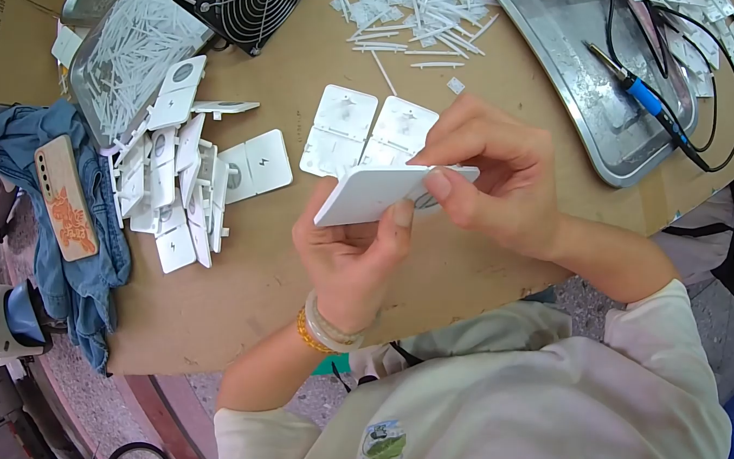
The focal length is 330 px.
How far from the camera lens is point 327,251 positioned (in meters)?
0.202

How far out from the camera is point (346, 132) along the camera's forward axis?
29.7 centimetres

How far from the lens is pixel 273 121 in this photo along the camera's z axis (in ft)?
1.008

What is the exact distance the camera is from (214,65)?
0.305m

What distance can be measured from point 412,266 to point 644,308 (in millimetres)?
237

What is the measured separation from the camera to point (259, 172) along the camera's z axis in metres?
0.298

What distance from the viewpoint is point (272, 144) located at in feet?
0.952

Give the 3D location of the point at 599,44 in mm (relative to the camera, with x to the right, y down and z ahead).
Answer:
(258, -193, 254)

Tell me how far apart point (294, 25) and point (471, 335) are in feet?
1.371

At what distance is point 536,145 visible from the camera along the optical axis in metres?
0.160

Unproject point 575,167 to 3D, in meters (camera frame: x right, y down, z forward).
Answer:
(0.211, -0.057, 0.284)

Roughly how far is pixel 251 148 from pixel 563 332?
49.2cm

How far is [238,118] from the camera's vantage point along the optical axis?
0.313 m

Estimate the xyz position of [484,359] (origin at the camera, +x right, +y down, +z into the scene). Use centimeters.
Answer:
(13.9, 15.7, 35.8)

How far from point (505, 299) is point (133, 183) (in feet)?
1.340

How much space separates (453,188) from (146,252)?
0.368 meters

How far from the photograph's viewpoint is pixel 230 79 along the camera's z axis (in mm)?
306

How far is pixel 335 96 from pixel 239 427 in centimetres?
33.2
